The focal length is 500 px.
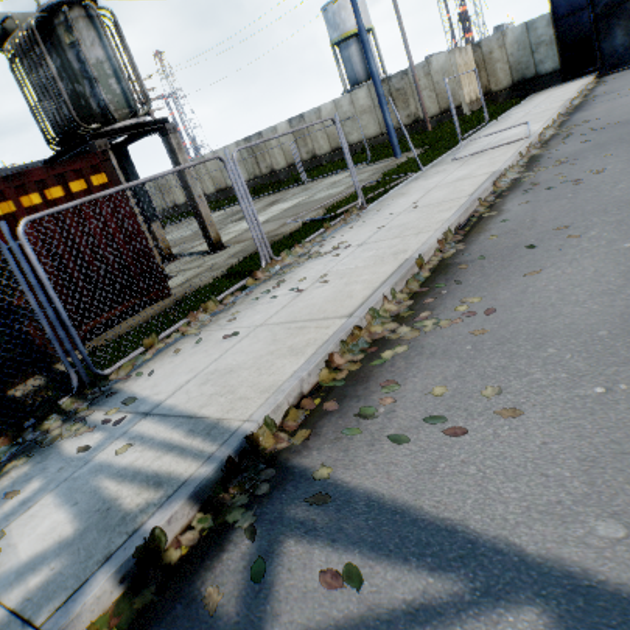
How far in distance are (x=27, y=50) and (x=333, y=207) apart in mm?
8059

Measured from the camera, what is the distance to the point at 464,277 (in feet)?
19.5

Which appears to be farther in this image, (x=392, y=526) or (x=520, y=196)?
(x=520, y=196)

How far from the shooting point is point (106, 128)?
443 inches

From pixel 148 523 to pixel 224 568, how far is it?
64 centimetres

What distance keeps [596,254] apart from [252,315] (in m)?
4.11

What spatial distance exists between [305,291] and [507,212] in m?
3.55

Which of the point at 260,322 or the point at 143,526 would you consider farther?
the point at 260,322

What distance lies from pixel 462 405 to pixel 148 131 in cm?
1210

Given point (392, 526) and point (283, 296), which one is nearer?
point (392, 526)

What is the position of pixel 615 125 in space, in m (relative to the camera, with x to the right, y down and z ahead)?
(6.86, -4.37, 11.58)

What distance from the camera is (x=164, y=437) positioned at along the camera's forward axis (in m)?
4.28

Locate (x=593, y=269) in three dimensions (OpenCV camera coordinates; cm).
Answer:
(270, -45, 496)

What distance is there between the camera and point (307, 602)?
8.33 ft

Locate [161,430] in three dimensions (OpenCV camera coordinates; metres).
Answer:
(-1.39, 1.02, 4.44)

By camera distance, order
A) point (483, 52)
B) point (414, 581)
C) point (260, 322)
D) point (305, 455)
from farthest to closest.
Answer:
point (483, 52), point (260, 322), point (305, 455), point (414, 581)

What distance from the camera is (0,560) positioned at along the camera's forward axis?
11.1 feet

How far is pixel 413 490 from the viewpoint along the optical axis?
3.01 meters

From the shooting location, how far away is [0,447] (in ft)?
16.4

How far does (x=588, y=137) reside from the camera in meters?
11.3

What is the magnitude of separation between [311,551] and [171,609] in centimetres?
84

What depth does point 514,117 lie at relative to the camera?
19.1m

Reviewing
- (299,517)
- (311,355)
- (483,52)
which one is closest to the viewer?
(299,517)
